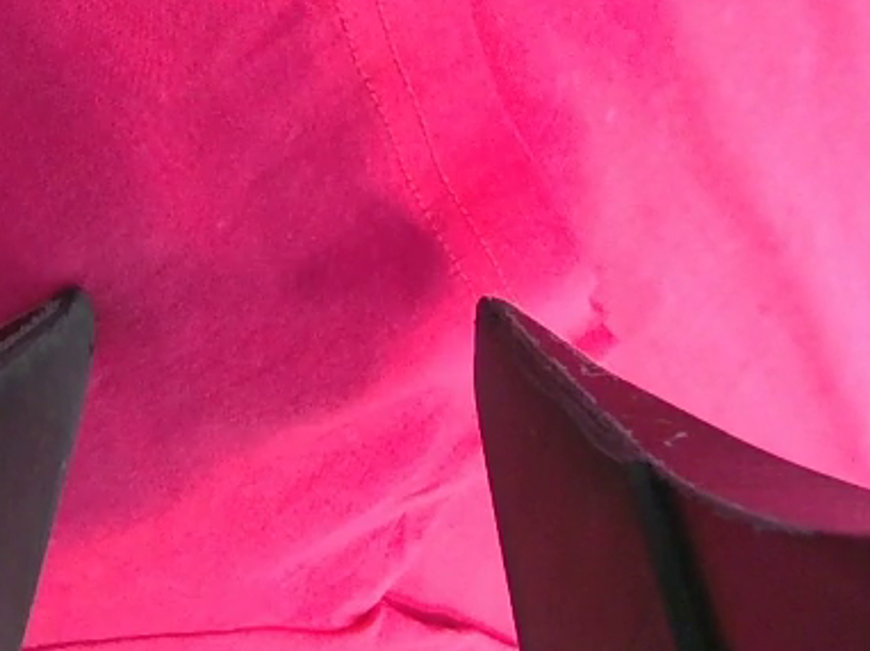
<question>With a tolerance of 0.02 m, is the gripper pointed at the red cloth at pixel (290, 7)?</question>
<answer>no</answer>
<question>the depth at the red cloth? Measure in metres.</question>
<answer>0.139</answer>
